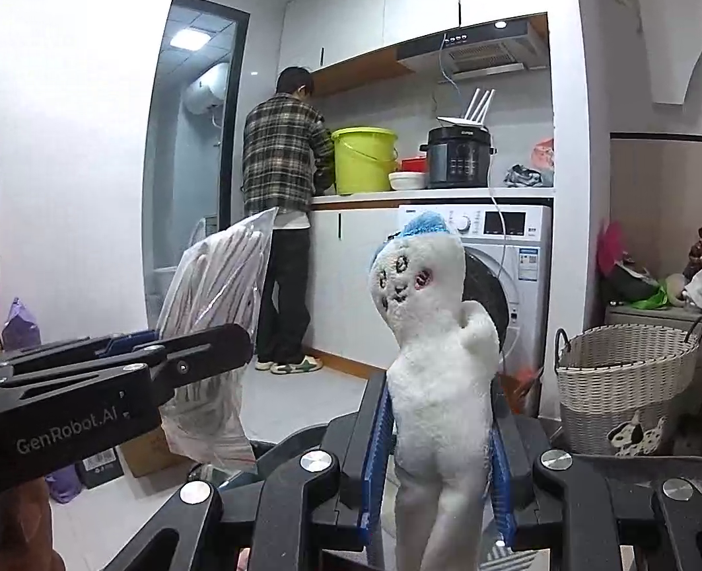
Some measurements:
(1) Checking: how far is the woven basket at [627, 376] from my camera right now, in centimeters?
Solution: 84.6 centimeters
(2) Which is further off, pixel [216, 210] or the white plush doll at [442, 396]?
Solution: pixel [216, 210]
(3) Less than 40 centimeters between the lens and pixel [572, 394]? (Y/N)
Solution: N
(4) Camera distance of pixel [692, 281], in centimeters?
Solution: 109.4 centimeters
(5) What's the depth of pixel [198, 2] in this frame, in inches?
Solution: 75.8 inches
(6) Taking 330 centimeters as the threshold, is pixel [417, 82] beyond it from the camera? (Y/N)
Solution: N
